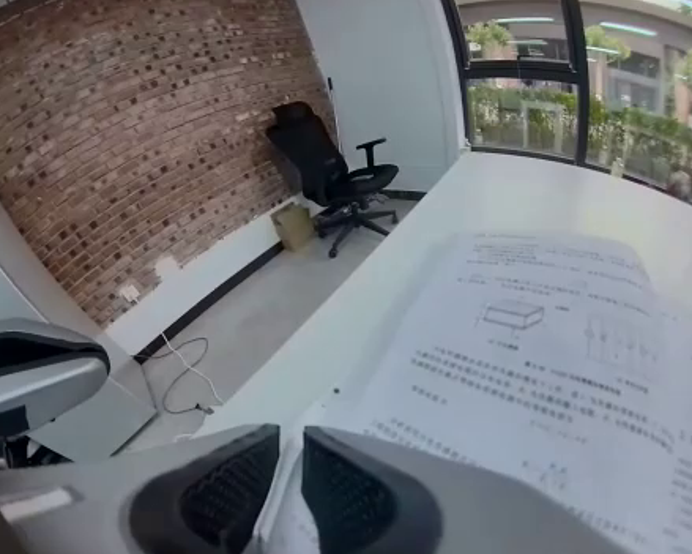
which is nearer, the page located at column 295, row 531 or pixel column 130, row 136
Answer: the page located at column 295, row 531
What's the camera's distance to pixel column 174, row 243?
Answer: 131.1cm
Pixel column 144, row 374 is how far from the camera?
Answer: 110.5cm
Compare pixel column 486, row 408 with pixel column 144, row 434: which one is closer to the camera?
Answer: pixel column 486, row 408
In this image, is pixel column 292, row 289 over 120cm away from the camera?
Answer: yes
